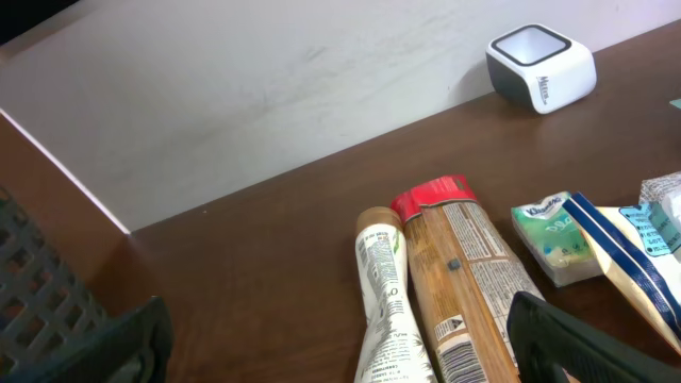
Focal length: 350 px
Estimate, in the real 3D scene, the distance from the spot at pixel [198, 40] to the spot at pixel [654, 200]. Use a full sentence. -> A straight line from the spot at pixel [198, 40] to the spot at pixel [654, 200] would be 23.4 in long.
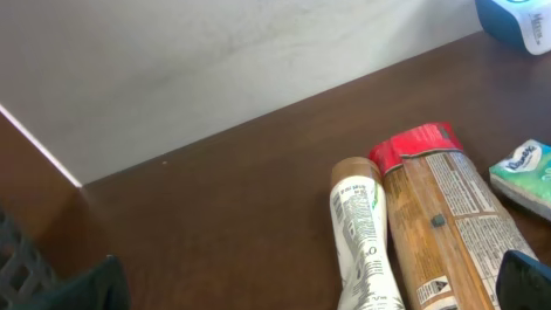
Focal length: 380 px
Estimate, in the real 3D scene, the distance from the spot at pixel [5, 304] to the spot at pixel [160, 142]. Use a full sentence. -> A straight line from the spot at pixel [5, 304] to the spot at pixel [160, 142] would be 15.2 in long.
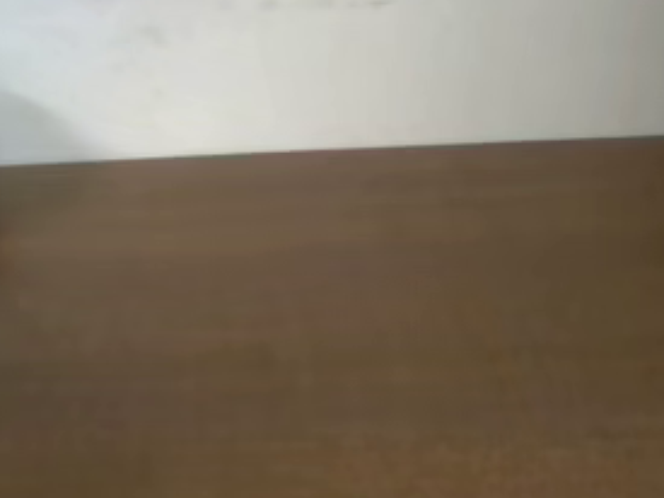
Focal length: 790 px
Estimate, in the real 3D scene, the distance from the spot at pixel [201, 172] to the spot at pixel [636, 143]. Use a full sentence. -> A straight line from the spot at pixel [201, 172] to the spot at pixel [636, 143] would be 13.6 in long.
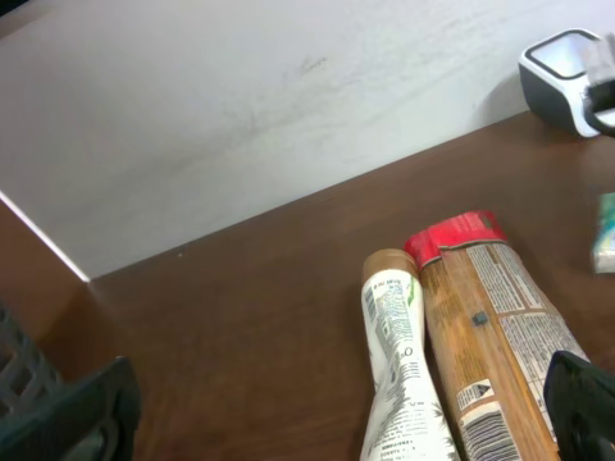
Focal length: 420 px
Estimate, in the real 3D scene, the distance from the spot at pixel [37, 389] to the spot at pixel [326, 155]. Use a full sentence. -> A straight line from the spot at pixel [37, 389] to the spot at pixel [326, 155] would be 16.8 in long.
